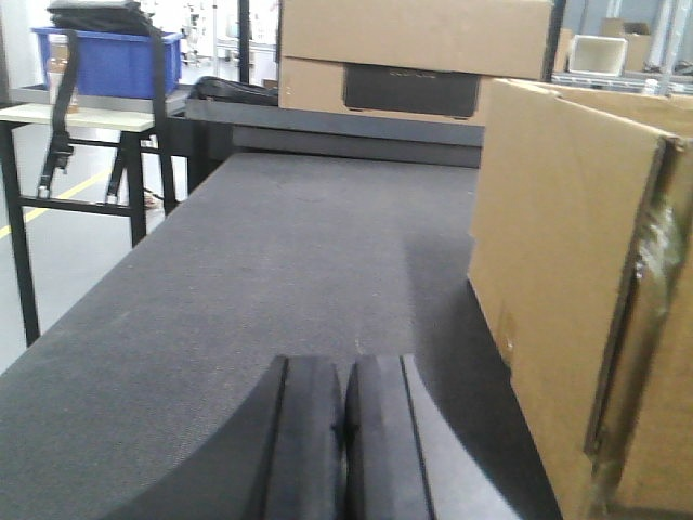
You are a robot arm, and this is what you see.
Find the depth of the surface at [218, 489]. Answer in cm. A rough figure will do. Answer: 7 centimetres
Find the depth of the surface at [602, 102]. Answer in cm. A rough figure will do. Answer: 45 centimetres
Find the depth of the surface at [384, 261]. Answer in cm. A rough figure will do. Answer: 56 centimetres
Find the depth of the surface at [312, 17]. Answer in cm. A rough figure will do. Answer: 91 centimetres
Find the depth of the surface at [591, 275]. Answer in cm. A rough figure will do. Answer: 24 centimetres
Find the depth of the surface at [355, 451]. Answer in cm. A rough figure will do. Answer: 8 centimetres
